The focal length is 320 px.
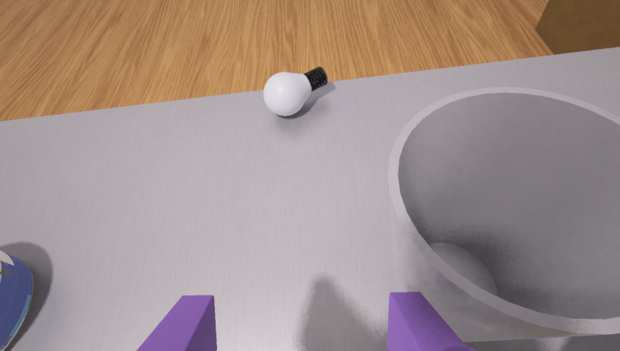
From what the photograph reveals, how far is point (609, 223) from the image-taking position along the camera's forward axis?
0.355 feet

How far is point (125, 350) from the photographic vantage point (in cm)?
18.5

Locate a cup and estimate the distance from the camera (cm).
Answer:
[509,213], 15.1 cm

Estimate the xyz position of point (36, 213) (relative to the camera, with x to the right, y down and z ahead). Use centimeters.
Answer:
(-21.4, 3.0, 25.0)

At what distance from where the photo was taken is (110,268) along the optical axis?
0.215 m

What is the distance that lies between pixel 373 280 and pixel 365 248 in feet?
0.067

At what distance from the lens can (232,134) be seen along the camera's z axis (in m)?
0.273

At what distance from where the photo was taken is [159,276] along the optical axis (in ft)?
0.683

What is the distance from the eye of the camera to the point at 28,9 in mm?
2049

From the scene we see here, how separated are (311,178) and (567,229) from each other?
151 mm

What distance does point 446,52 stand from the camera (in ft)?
4.267

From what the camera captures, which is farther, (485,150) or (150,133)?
(150,133)

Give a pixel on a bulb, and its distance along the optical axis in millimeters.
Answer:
(292, 90), 251 millimeters

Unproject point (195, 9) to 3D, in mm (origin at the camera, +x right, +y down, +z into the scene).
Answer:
(-635, -923, 1772)

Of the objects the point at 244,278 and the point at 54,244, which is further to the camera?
the point at 54,244

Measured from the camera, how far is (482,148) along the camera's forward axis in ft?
0.438

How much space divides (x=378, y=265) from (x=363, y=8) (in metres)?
1.640

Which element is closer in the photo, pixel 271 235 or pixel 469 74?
pixel 271 235

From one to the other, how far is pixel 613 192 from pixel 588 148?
1.6 cm
